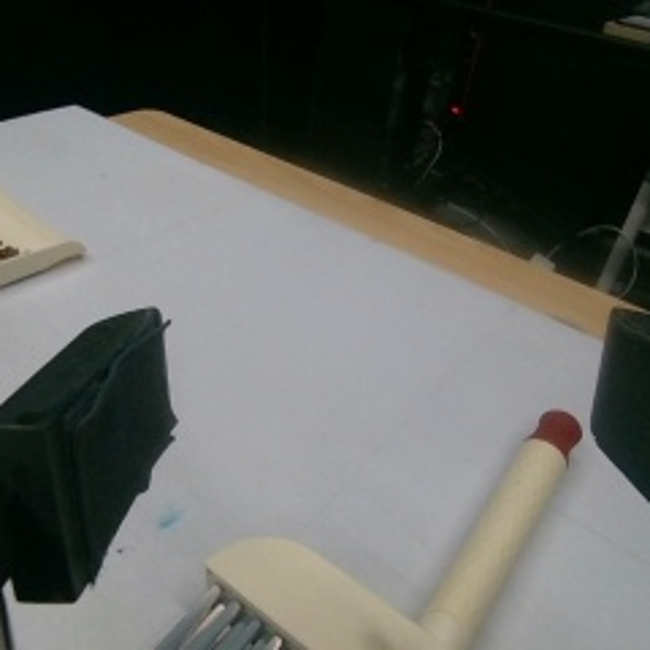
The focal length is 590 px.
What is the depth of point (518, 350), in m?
0.37
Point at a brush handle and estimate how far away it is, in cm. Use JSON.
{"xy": [469, 589], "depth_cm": 21.8}
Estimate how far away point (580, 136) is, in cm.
164.3
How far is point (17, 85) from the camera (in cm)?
103.0
